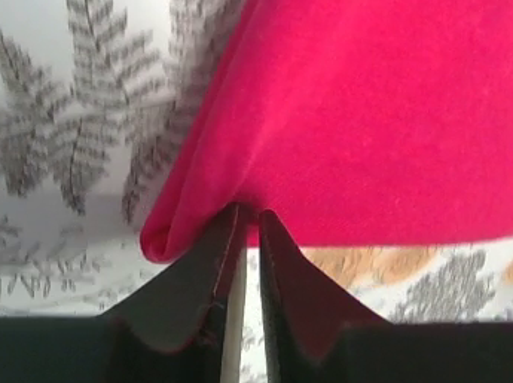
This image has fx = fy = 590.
Q1. Is the tool tip left of the pink fabric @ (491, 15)?
[A] Yes [B] No
A1. [A] Yes

